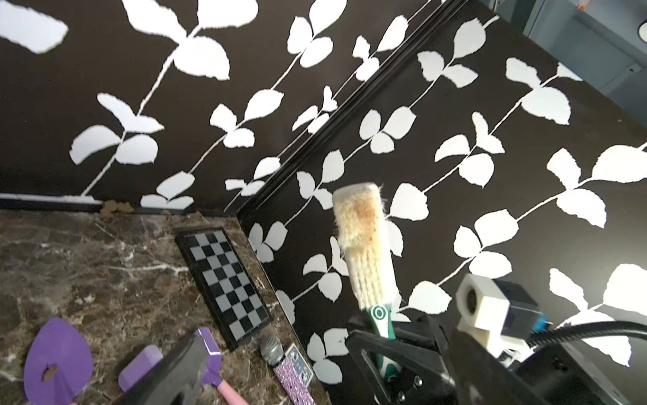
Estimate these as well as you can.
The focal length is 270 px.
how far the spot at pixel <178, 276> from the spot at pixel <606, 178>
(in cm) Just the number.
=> 95.4
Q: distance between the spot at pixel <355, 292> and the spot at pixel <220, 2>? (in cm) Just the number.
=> 45.1
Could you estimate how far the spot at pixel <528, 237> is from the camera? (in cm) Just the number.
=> 63.5
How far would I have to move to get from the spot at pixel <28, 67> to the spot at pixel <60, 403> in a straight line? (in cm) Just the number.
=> 41.0
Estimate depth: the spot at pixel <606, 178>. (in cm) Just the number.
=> 58.3
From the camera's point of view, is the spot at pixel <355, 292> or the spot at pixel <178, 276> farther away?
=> spot at pixel <178, 276>
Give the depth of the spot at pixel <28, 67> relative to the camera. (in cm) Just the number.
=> 34.5
